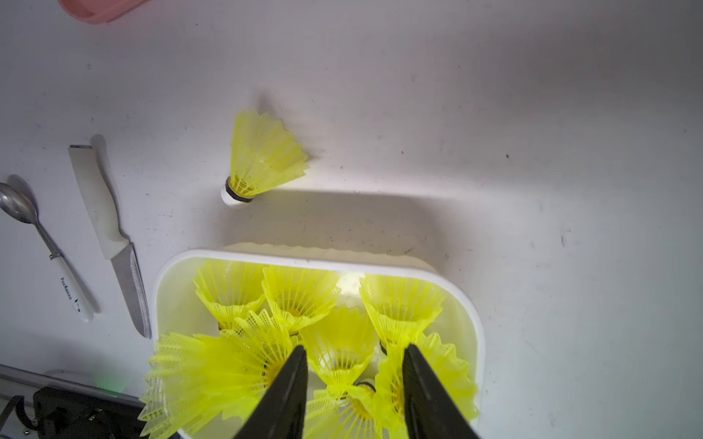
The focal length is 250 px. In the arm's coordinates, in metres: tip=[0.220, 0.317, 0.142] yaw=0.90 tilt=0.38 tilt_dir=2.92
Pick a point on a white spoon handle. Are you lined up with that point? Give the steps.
White spoon handle: pixel (72, 291)
Going straight down, the gripper lands at: (375, 259)
Error right in the image ~ -0.334 m
Error up in the image ~ -0.048 m
Image right, in the arm's axes = (cos(yaw), sin(yaw)) = (cos(0.90), sin(0.90)) = (0.622, 0.783)
Image up, in the arm's axes = (-sin(yaw), cos(yaw)) = (-0.783, 0.622)
Move = error right * image right + error up * image up = -0.334 * (0.622, 0.783) + (-0.048) * (-0.783, 0.622) = (-0.170, -0.291) m
Target = tip + move = (0.220, 0.317) + (-0.170, -0.291) = (0.050, 0.026) m
Length of the move = sqrt((-0.170)**2 + (-0.291)**2) = 0.337 m
Lined up (within 0.02 m)? 0.337 >= 0.02, so no
